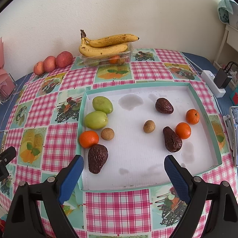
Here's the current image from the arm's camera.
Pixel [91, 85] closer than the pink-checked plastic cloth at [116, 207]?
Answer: no
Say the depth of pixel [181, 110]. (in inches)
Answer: 10.0 inches
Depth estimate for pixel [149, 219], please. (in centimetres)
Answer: 14.1 centimetres
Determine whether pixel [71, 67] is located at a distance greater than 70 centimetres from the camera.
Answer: no
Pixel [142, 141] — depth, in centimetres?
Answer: 22.4 centimetres
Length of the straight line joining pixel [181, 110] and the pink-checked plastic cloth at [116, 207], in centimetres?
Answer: 26.5 centimetres
